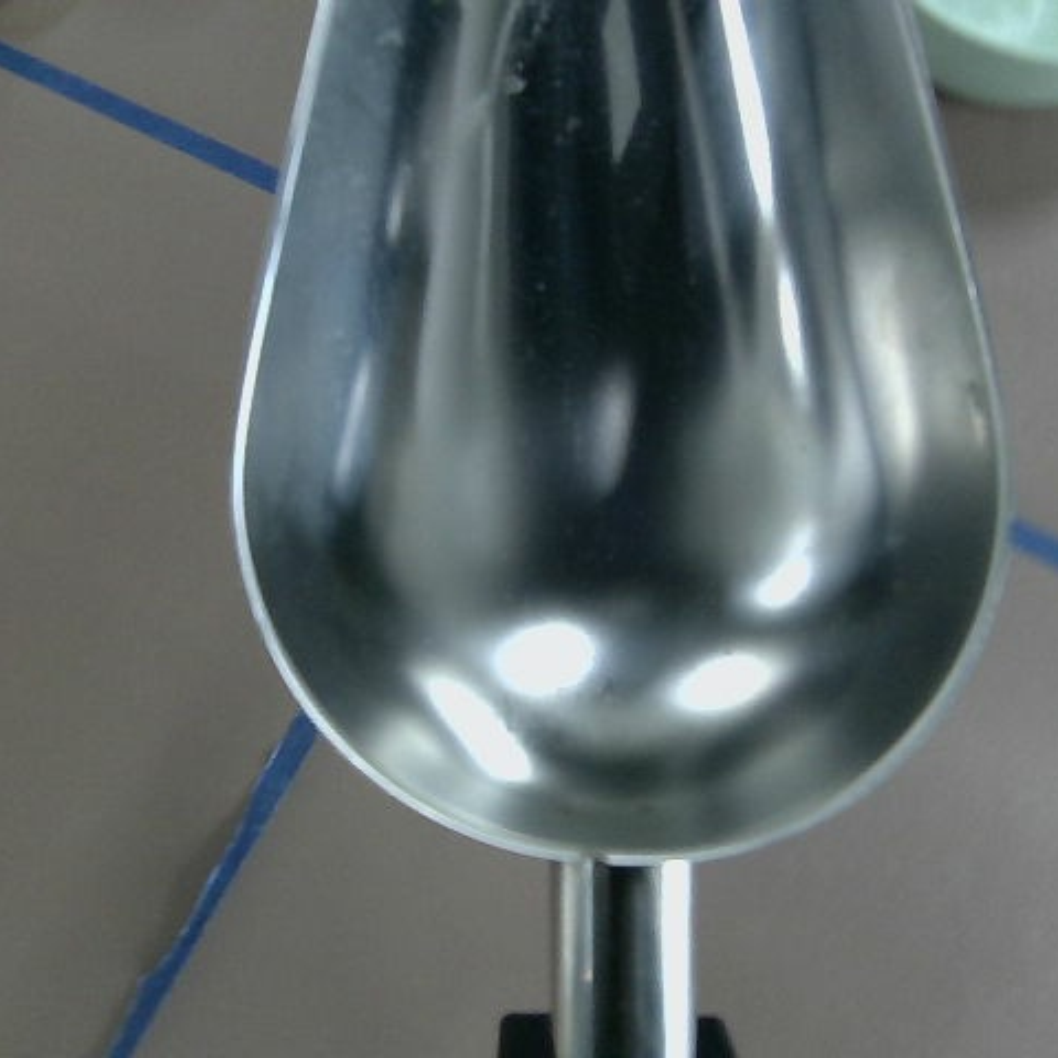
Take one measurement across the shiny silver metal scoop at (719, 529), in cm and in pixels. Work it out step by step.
Real size ≈ 10.4 cm
Endpoints: (239, 529), (1001, 529)
Size in pixels = 1001 - 239 = 762 px
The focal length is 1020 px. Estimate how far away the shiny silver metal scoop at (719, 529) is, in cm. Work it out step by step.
Distance from the camera = focal length · real size / size in pixels = 1020 · 10.4 / 762 = 13.9 cm
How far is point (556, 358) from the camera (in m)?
0.15
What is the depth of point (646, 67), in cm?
14.5
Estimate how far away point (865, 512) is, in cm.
14.4
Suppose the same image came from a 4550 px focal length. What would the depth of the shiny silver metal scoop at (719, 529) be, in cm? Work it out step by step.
Distance from the camera = focal length · real size / size in pixels = 4550 · 10.4 / 762 = 62.1 cm
